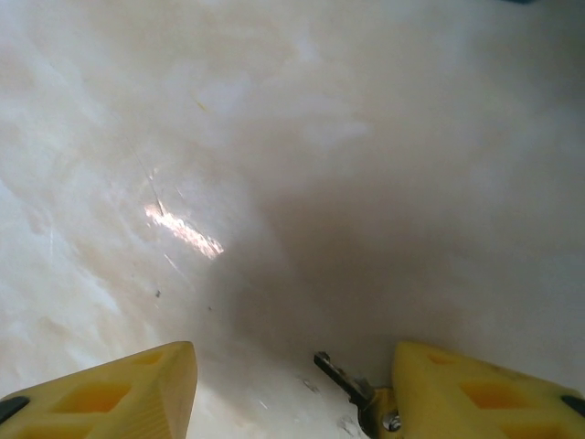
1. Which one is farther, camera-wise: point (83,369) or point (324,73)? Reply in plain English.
Point (83,369), it's more distant.
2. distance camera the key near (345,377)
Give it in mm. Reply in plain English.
Maybe 97 mm.
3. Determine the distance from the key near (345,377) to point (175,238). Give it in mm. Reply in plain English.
Close to 61 mm.
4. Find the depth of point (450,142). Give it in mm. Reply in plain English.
Its depth is about 82 mm.
